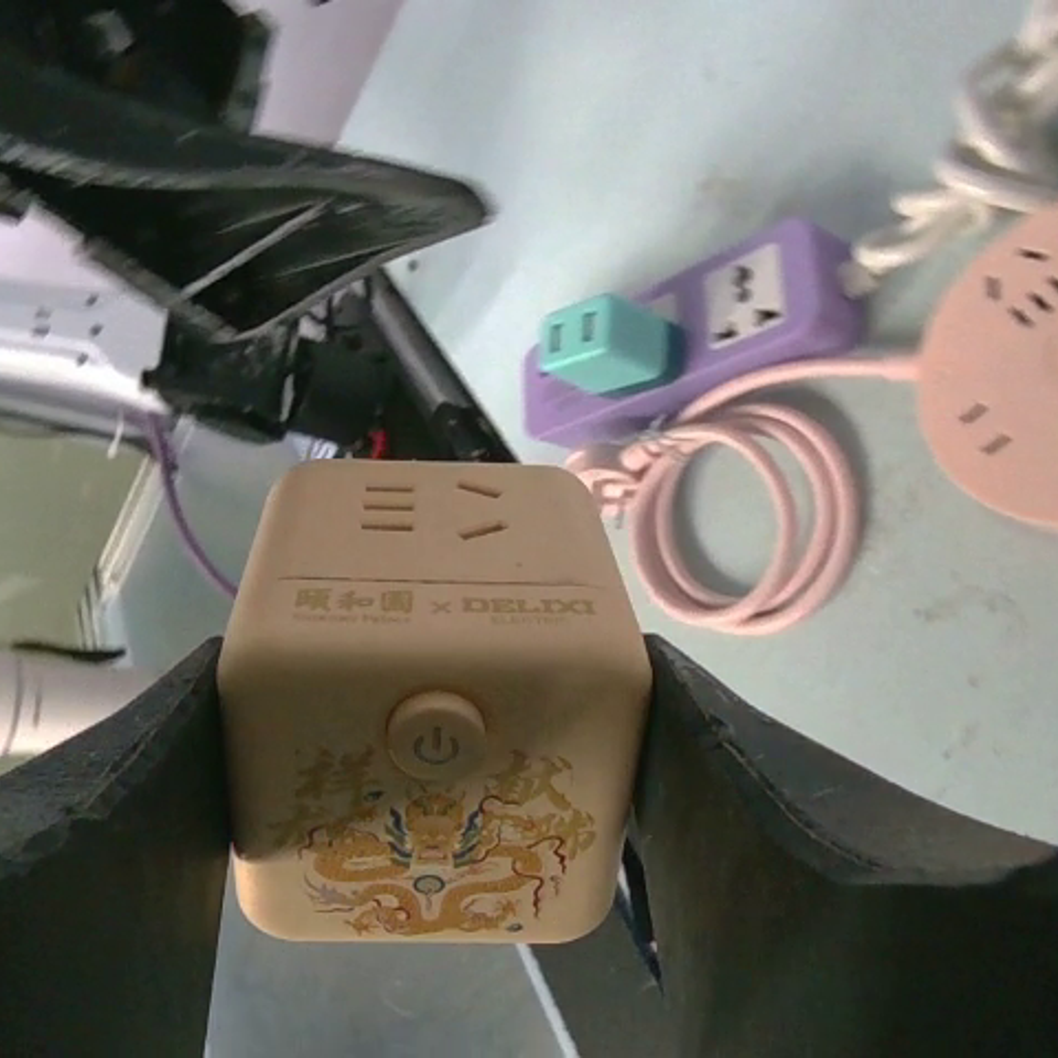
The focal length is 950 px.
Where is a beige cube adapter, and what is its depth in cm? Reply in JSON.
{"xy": [430, 660], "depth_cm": 11.4}
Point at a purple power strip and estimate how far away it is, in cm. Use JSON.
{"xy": [761, 307], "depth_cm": 36.1}
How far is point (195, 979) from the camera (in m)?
0.10
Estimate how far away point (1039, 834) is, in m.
0.28
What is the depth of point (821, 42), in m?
0.39
